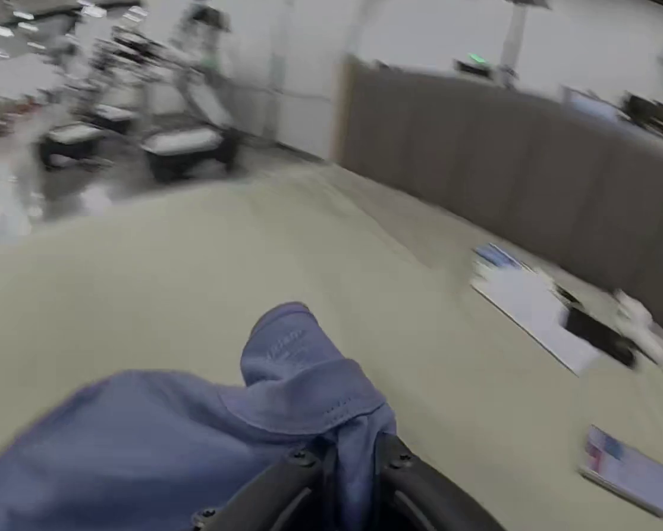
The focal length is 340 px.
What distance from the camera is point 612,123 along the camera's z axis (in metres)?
0.47

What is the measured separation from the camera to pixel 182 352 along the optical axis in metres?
0.35

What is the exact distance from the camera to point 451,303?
1.565ft

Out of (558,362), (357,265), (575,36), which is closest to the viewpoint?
(558,362)

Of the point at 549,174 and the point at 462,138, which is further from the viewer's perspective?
the point at 462,138

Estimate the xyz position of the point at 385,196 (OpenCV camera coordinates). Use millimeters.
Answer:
(137, -178, 852)

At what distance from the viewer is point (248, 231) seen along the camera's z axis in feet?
2.07

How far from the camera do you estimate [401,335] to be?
41.2cm

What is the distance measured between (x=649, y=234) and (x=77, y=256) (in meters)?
1.08

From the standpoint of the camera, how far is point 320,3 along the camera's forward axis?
2.32 m

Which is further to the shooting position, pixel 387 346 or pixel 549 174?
pixel 549 174

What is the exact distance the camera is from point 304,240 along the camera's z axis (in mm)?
611

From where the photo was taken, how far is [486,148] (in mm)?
696

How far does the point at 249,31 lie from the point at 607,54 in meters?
5.93

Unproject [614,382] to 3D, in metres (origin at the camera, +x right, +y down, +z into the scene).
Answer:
(0.403, 0.160, 0.347)

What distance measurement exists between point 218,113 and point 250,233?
2.08 m

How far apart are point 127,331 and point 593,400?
0.60 metres

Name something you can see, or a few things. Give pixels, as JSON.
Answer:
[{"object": "fabric", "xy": [135, 452]}]
